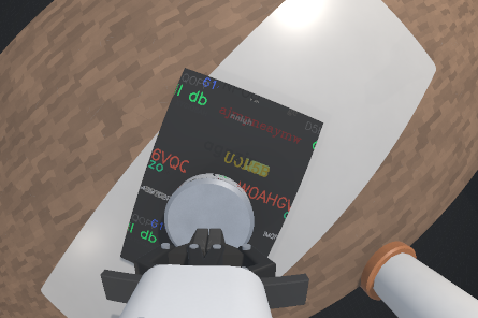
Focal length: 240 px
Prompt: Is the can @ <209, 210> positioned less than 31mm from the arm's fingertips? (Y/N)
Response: N

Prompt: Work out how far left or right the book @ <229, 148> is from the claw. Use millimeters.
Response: For the book @ <229, 148>: 15mm right.

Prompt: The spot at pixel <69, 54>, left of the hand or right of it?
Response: Confirmed: left.

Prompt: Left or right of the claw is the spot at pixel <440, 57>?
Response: Easy: right.

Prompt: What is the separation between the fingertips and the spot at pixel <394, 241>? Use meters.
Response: The spot at pixel <394, 241> is 0.279m away.

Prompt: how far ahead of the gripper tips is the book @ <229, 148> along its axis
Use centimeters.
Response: Estimated 10.1cm.

